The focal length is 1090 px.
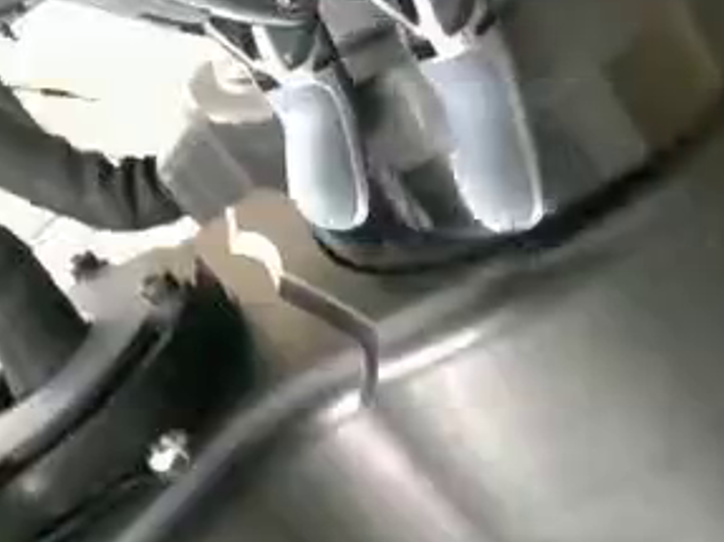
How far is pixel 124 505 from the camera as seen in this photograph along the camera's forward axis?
208mm

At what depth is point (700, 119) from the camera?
0.590 ft

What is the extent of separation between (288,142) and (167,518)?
7.0cm

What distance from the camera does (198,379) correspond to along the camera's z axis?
0.219m

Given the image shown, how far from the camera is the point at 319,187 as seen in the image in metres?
0.187

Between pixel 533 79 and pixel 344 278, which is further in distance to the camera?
pixel 344 278

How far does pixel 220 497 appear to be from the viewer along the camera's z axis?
20.3 cm

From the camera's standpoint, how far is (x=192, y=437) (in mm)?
211

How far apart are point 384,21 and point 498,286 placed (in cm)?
5.0

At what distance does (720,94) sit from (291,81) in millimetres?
73

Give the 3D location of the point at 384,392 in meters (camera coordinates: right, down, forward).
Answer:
(0.005, 0.021, 0.197)

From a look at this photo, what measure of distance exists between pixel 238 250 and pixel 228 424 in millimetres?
48

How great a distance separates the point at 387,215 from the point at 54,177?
6.8 cm

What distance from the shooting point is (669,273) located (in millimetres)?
182

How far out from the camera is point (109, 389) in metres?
0.216

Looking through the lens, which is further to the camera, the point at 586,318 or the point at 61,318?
the point at 61,318

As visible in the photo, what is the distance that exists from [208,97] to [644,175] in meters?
0.082

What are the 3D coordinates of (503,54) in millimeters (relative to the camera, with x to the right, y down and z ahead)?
(22, -34, 166)

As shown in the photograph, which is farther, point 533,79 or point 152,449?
point 152,449

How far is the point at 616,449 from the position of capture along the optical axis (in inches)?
7.73

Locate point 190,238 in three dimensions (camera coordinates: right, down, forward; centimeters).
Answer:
(-3.6, -0.8, 24.3)
